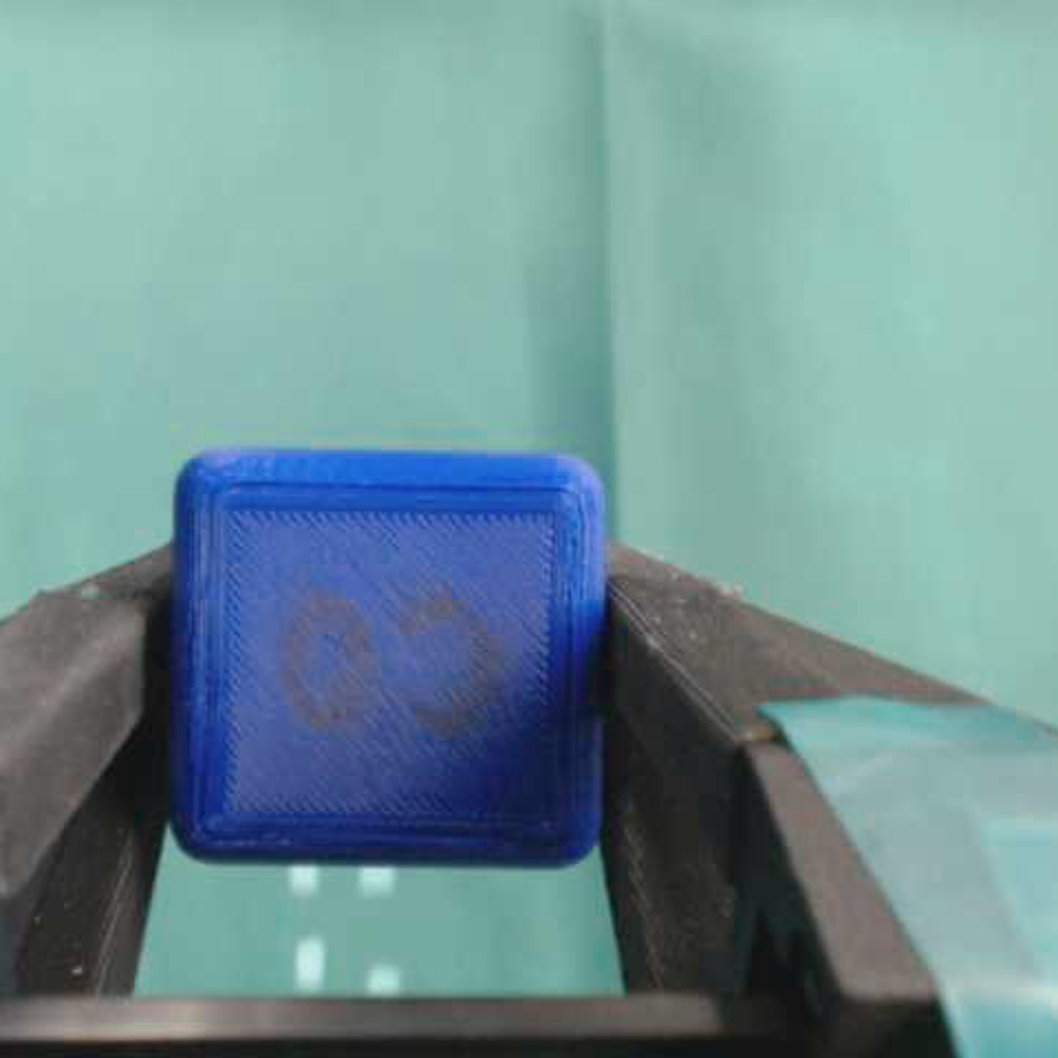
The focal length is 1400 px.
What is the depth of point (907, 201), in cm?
48.8
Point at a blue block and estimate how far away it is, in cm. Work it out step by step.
Location: (389, 611)
Opposite edges: (175, 653), (594, 660)
Span in pixels = sqrt((594 - 175)**2 + (660 - 653)**2) = 419 px
Actual span ~ 4.1 cm
Depth = focal length * actual span / span in pixels = 1400 * 4.1 / 419 = 13.7 cm
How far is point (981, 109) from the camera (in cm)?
50.4
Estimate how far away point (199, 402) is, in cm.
44.9
